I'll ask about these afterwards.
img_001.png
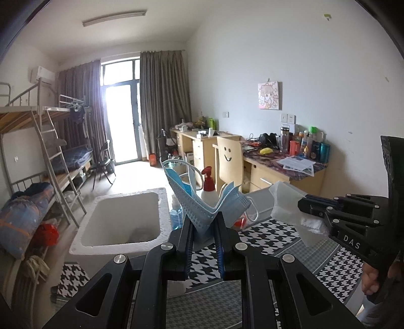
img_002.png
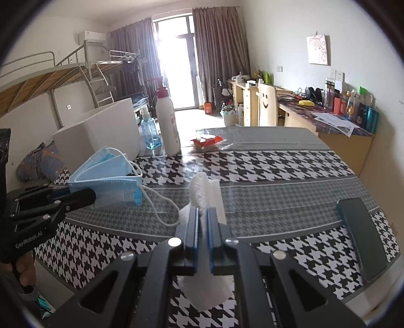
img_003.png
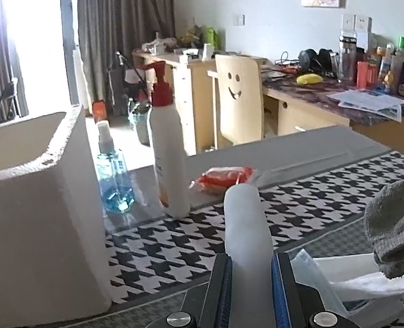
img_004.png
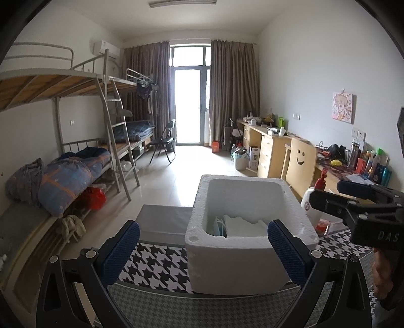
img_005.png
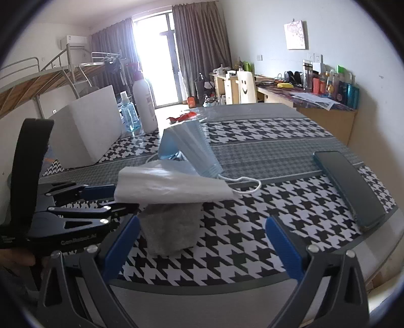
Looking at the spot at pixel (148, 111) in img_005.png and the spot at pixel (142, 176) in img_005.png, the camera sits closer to the spot at pixel (142, 176) in img_005.png.
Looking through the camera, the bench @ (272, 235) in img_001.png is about 38.0 cm away.
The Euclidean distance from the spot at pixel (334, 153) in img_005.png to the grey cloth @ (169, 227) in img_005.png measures 29.1 cm.
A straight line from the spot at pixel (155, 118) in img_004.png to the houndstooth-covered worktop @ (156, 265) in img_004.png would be 346.4 cm long.
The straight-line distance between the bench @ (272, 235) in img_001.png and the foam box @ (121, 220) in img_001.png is 39.2 cm.
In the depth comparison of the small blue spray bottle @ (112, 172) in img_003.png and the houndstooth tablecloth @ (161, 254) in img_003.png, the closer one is the houndstooth tablecloth.
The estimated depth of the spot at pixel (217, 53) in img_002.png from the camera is 272.7 cm.
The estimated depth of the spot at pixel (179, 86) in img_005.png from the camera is 335.9 cm.
